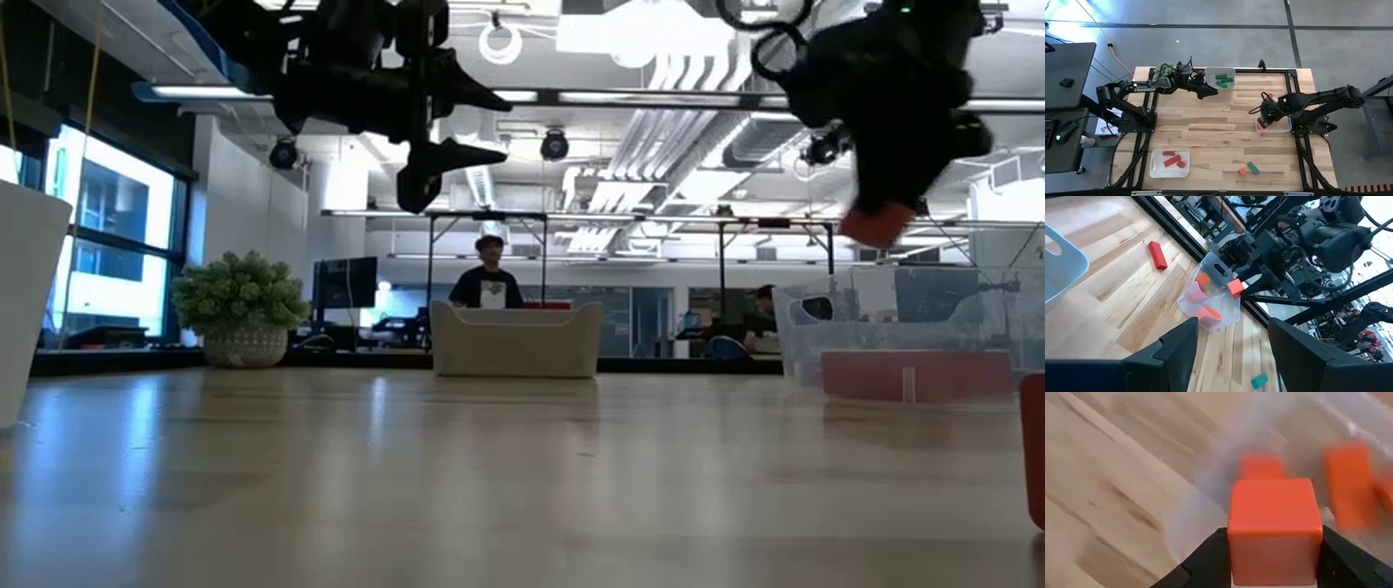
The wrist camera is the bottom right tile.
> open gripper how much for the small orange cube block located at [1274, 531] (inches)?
around 1.2 in
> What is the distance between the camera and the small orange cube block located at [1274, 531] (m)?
around 0.092 m
